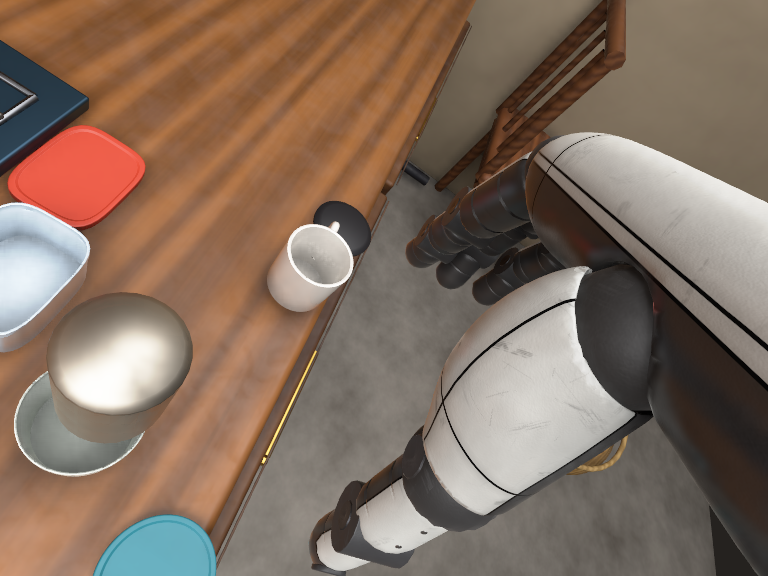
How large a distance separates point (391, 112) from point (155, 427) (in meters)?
0.682

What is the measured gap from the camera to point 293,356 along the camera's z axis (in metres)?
0.593

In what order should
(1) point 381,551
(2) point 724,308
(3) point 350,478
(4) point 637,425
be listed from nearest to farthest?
(2) point 724,308
(4) point 637,425
(1) point 381,551
(3) point 350,478

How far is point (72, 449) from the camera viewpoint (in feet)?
1.441

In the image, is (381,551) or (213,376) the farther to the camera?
(213,376)

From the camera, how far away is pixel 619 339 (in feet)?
0.301

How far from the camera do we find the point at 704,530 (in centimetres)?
205.5

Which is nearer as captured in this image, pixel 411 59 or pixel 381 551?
pixel 381 551

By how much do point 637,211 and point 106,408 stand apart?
32.6cm

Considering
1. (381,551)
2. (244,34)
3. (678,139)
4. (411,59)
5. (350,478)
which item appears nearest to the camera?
(381,551)

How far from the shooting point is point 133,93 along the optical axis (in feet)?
2.071

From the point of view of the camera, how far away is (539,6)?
4.844ft

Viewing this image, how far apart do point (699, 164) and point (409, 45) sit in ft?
4.169

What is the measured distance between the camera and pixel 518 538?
1.555 metres

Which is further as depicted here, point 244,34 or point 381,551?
point 244,34

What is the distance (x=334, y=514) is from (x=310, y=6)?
97.3 cm

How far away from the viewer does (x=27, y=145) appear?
51.5 centimetres

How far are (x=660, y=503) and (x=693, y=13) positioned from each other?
72.22 inches

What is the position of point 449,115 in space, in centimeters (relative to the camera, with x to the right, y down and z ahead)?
(25.8, -68.0, 185.1)

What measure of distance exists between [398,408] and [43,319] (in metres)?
1.197

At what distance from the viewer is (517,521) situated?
158.0cm

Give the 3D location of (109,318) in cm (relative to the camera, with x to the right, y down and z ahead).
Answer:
(-18.9, 2.1, 32.4)

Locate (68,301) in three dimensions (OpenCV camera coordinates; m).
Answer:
(-0.326, 0.014, 0.486)
